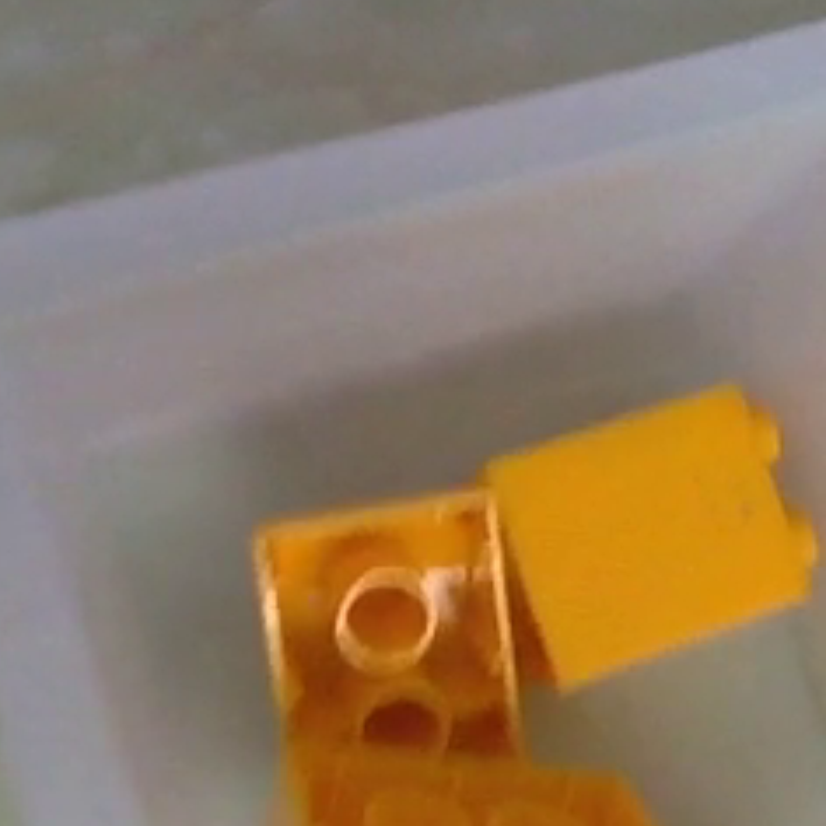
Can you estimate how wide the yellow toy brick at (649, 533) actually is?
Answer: Approx. 39 mm
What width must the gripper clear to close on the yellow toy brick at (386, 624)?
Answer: Approx. 32 mm
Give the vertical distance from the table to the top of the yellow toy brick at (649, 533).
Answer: Approx. 35 mm
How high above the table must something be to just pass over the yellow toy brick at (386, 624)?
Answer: Approx. 31 mm
